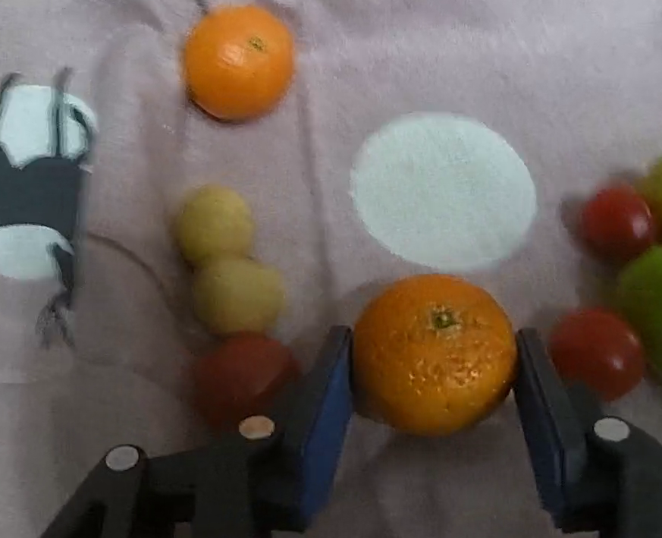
Q: If I'm looking through this camera, how far away is the point at column 259, row 248? Give it in cm. Roughly is fine.
A: around 15 cm
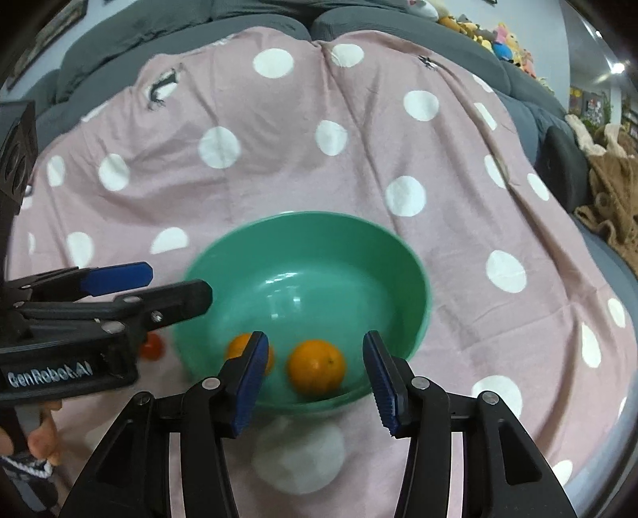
Q: If I'm looking through this camera, how far away is the point at column 232, row 351? Give it in cm. Roughly is fine.
A: around 19 cm
